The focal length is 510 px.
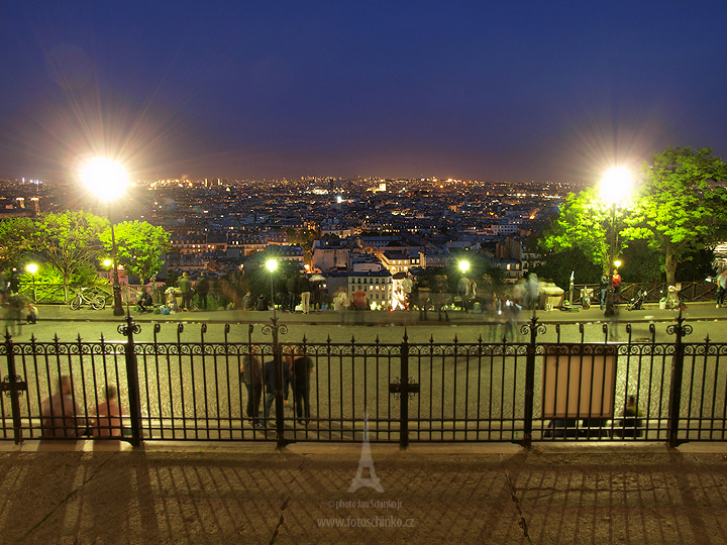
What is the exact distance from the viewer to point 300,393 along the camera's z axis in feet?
22.2

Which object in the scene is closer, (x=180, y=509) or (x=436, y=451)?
(x=180, y=509)

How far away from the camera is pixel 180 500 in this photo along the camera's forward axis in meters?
5.05

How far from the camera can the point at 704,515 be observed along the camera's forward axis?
471 cm

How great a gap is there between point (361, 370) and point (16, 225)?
986 inches

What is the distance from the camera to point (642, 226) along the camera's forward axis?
2150 centimetres

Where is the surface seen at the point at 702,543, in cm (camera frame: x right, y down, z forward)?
(290, 232, 436)

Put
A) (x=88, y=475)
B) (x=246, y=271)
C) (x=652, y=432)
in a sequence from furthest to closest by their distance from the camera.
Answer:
(x=246, y=271) → (x=652, y=432) → (x=88, y=475)

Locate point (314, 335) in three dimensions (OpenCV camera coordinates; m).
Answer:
(-1.21, 1.56, 12.58)

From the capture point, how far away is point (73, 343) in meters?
5.93

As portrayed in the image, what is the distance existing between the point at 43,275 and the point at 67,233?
2.47 metres

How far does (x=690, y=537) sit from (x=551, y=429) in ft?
5.38

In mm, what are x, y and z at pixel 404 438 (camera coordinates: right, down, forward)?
(478, 1942, 5965)

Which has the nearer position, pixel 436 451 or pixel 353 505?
pixel 353 505

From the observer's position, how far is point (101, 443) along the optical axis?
6.16 m

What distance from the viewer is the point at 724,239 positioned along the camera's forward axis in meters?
20.2

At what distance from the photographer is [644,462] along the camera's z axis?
5.66 metres

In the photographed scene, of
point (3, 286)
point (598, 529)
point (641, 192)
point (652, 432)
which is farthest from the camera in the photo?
point (641, 192)

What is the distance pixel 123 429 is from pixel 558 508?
5.01 m

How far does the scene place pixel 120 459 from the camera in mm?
5836

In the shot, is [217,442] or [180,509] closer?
[180,509]

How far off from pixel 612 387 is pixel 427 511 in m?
2.65

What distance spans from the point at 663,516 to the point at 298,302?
1303 cm
